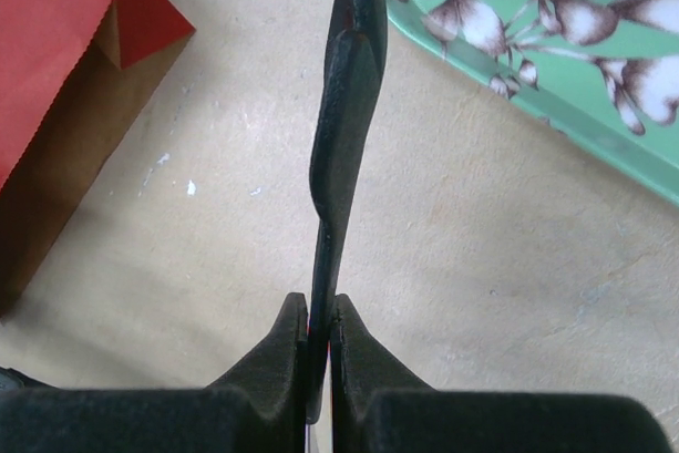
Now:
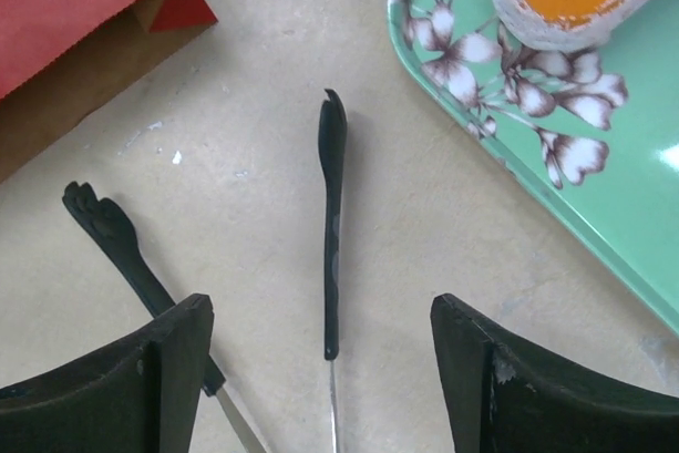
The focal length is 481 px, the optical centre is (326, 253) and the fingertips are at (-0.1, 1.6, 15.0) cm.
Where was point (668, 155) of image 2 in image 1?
out of view
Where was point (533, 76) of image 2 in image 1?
out of view
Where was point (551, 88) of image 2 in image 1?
out of view
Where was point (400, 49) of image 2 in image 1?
[390, 5]
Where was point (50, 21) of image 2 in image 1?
[21, 94]
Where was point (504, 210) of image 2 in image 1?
[567, 176]
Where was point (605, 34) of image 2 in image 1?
out of view
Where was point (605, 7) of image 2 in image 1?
out of view
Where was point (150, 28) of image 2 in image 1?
[121, 65]
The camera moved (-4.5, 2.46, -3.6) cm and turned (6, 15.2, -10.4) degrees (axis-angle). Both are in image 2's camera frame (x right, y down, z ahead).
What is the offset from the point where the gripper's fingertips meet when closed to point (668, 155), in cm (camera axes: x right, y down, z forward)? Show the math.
Match in image 1: out of view, so can't triangulate
Depth ≈ 22.2 cm
Right of the camera ≈ 16.1 cm
Down from the camera ≈ -4.6 cm
From the fingertips = (right, down, depth) − fingertips = (16.1, -4.6, 22.2) − (-0.1, 1.6, 15.0) = (16.2, -6.2, 7.2) cm
Would closing now pinch that exact spot? no
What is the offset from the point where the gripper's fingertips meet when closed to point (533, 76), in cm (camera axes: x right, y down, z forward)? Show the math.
Match in image 1: out of view, so can't triangulate
Depth ≈ 22.9 cm
Right of the camera ≈ 10.0 cm
Down from the camera ≈ -8.5 cm
From the fingertips = (right, down, depth) − fingertips = (10.0, -8.5, 22.9) − (-0.1, 1.6, 15.0) = (10.1, -10.1, 7.9) cm
Would closing now pinch that exact spot? no
